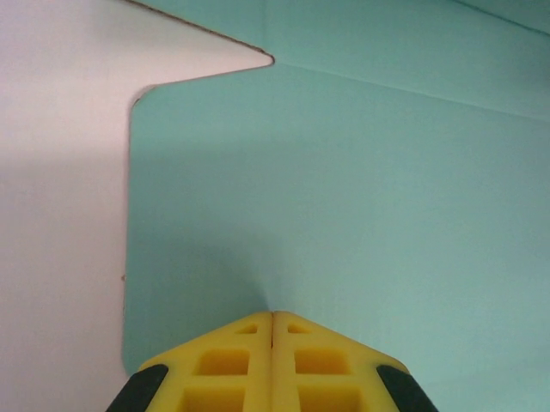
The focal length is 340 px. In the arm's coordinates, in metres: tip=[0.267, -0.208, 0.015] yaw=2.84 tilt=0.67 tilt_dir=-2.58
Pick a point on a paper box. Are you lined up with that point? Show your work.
Paper box: at (344, 189)
Where the gripper would land, going straight down: (271, 325)
Offset right in the picture ≈ 0.026 m
Offset up in the picture ≈ 0.041 m
Picture right, in the arm's axes = (cos(yaw), sin(yaw)) = (cos(2.84), sin(2.84)) = (-0.955, 0.297)
Picture up, in the arm's axes = (-sin(yaw), cos(yaw)) = (-0.297, -0.955)
Move = offset right * picture right + offset up * picture up = 0.026 * (-0.955, 0.297) + 0.041 * (-0.297, -0.955) = (-0.037, -0.031) m
New position = tip + move = (0.267, -0.208) + (-0.037, -0.031) = (0.230, -0.239) m
Distance to move = sqrt((-0.037)^2 + (-0.031)^2) = 0.048 m
Lined up (within 0.02 m)? 0.048 >= 0.02, so no
